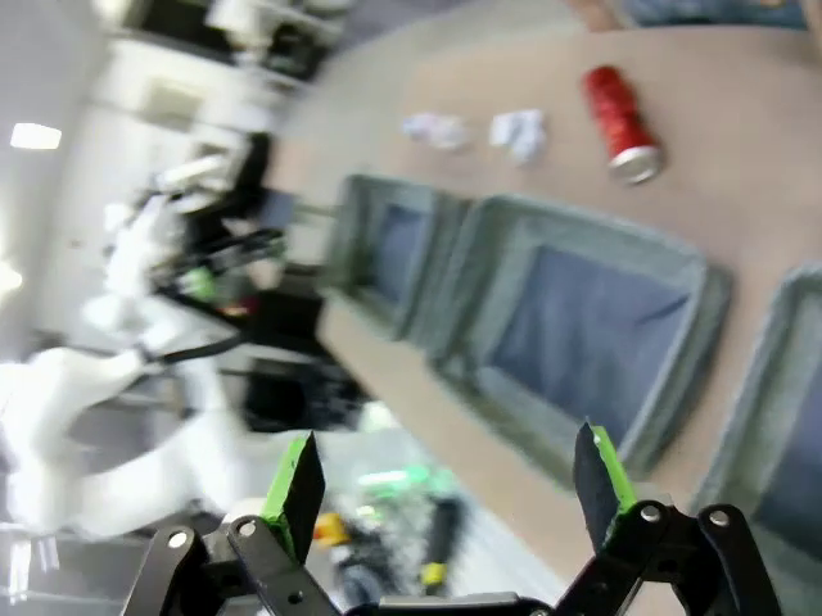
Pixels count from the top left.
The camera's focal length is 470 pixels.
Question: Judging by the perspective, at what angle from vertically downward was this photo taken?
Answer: 56 degrees.

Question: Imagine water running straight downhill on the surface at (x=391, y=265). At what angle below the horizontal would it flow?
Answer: 1 degree.

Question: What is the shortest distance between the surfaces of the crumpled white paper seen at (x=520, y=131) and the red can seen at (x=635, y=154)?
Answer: 11.4 centimetres.

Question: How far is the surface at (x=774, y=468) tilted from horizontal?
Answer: 4 degrees.

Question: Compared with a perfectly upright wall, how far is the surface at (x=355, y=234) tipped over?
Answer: 12 degrees.

